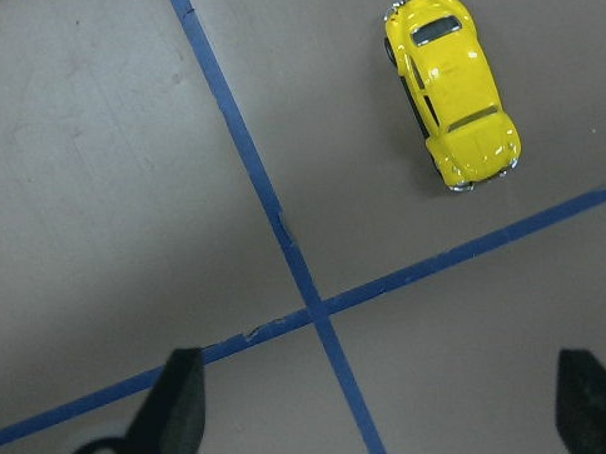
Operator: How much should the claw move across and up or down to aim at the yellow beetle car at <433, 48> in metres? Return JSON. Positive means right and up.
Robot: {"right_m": 0.041, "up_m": 0.098}
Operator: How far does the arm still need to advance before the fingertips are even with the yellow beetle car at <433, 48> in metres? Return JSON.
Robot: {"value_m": 0.151}
